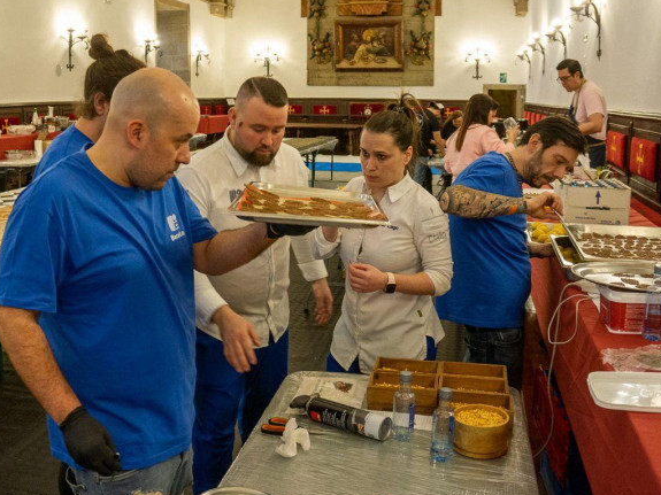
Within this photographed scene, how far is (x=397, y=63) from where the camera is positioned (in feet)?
65.9

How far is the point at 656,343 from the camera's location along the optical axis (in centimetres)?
229

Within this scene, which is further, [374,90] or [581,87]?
[374,90]

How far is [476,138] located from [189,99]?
5.44 meters

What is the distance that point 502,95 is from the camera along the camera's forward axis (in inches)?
794

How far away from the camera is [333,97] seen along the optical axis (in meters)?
20.6

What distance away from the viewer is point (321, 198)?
2223 millimetres

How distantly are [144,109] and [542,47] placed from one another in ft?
45.4

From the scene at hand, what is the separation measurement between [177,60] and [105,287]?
17979mm

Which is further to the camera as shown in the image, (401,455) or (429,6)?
(429,6)

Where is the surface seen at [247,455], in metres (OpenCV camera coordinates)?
(-0.22, 0.55, 1.91)

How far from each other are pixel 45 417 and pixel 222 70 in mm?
18113

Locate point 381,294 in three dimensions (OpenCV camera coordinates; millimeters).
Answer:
(186, 174, 2722)

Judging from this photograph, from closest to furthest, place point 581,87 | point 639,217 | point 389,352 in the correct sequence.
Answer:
point 389,352
point 639,217
point 581,87

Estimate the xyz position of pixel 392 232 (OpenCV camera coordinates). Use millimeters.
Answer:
(232, -58, 2745)

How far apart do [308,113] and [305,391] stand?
18.7 m

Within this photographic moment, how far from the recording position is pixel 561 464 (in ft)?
9.91

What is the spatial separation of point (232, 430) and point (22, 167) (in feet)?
21.1

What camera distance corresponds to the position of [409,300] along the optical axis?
8.96 feet

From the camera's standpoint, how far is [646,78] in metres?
6.29

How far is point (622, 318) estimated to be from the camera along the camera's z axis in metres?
2.38

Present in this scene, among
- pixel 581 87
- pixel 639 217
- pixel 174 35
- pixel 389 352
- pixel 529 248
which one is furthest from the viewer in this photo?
pixel 174 35

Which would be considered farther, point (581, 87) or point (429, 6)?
point (429, 6)
